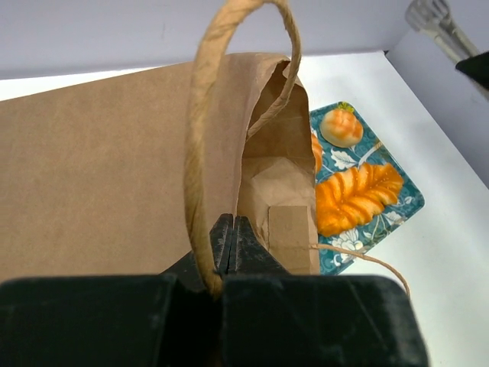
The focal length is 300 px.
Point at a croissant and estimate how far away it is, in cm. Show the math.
Pixel: (354, 195)
Edges: (347, 170), (366, 222)
Size in pixels = √((366 − 347)² + (222 − 170)²) = 55 px
True size ≈ 9.1 cm
Depth = focal length × true size ÷ size in pixels = 300 × 9.1 ÷ 55 = 49.6 cm
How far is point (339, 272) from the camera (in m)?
0.451
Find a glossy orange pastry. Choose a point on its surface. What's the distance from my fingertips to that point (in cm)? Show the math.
Where the fingertips would meet: pixel (234, 220), depth ≈ 14.9 cm
Glossy orange pastry: pixel (340, 128), depth ≈ 54.1 cm
Ahead = object depth − fingertip depth = 54.1 − 14.9 = 39.2 cm
Right of the fingertips ≈ 17.6 cm
Down from the fingertips ≈ -12.4 cm
Straight-line distance = √(ahead² + right² + down²) = √(39.2² + 17.6² + (-12.4)²) = 44.7 cm
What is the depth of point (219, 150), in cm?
16.9
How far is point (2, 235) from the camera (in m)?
0.240
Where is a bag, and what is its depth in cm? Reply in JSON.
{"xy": [94, 151], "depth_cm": 22.9}
